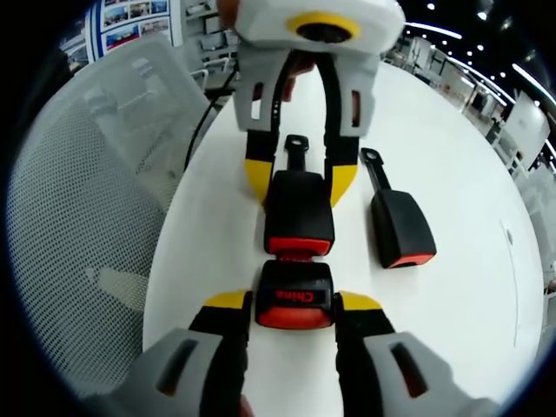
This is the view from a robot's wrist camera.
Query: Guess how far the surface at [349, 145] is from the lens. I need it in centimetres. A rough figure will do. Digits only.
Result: 12
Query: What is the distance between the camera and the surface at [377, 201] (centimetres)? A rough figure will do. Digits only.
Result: 15
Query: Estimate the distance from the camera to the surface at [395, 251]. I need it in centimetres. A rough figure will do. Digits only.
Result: 12
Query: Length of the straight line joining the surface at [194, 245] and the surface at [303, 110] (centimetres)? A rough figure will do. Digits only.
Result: 26
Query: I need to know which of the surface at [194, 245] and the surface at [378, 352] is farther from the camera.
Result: surface at [194, 245]
